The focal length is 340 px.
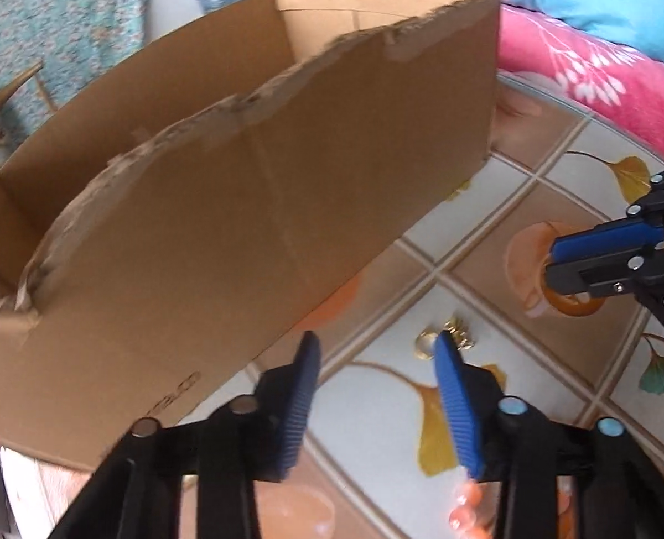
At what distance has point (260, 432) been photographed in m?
0.07

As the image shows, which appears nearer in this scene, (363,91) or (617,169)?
(363,91)

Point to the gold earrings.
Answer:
(461,334)

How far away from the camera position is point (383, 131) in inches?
4.65

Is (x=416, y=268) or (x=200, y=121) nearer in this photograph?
(x=200, y=121)

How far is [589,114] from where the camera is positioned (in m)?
0.19

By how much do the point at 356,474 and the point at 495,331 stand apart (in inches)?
3.32

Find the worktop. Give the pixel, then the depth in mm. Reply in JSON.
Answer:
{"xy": [488, 248], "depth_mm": 159}

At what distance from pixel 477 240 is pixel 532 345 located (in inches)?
2.46

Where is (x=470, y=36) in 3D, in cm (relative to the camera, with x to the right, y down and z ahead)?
(5.6, -10.0, 11.1)

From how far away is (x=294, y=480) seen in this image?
0.12 m

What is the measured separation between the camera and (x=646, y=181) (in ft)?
0.49

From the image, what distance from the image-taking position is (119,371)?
0.332 ft

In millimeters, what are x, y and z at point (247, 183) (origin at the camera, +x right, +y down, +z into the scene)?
(-25, -25, 95)

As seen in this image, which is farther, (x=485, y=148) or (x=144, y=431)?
(x=485, y=148)

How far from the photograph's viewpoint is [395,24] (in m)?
0.09

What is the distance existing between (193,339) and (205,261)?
0.04m

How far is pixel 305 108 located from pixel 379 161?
46mm

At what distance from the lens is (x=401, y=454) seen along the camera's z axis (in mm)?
116
